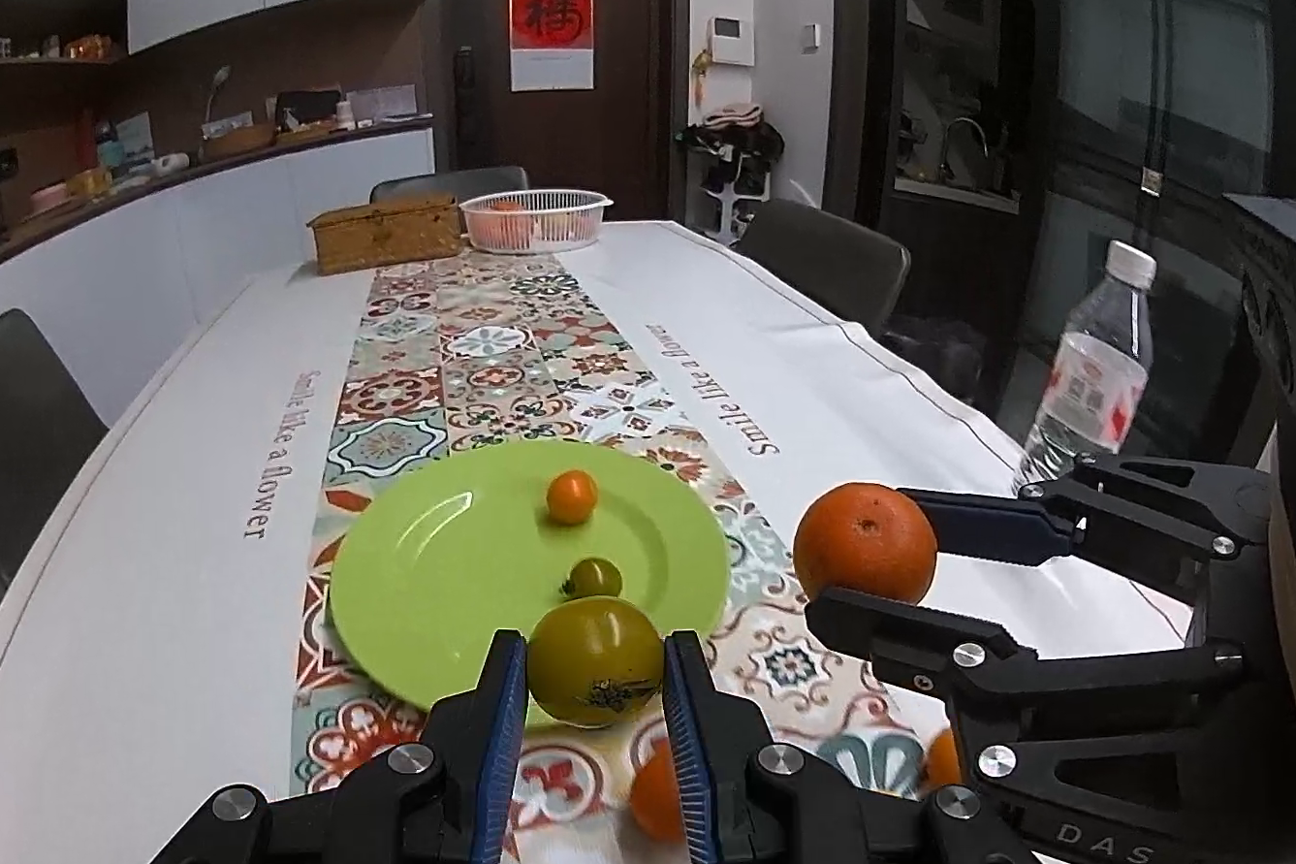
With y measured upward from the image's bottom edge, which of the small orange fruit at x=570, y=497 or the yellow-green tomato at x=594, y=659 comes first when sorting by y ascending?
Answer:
the yellow-green tomato
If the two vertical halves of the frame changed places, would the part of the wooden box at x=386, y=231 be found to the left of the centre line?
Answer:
no
